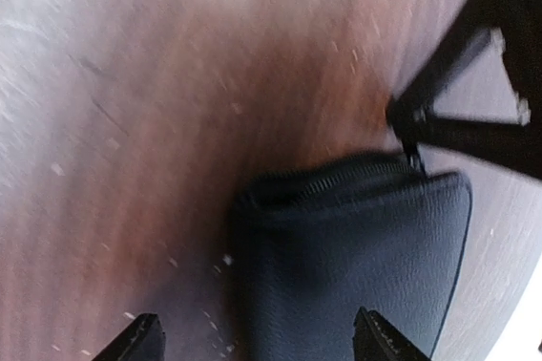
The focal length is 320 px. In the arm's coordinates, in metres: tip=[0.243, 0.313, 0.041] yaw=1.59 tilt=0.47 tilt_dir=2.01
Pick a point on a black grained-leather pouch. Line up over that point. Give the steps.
Black grained-leather pouch: at (349, 234)
Going straight down, the gripper lands at: (224, 283)
Gap right in the image ≈ 0.039 m
Gap up in the image ≈ 0.022 m
Image right, in the arm's axes = (cos(yaw), sin(yaw)) = (cos(1.59), sin(1.59)) = (-0.019, 1.000)
Image up, in the arm's axes = (-sin(yaw), cos(yaw)) = (-1.000, -0.019)
Move = gap right × image right + gap up × image up = 0.039 × (-0.019, 1.000) + 0.022 × (-1.000, -0.019) = (-0.023, 0.039) m
Goal = tip + move = (0.243, 0.313) + (-0.023, 0.039) = (0.220, 0.352) m
Distance to move = √((-0.023)² + 0.039²) = 0.045 m
Lined up before the move (within 0.02 m)? 0.045 ≥ 0.02, so no
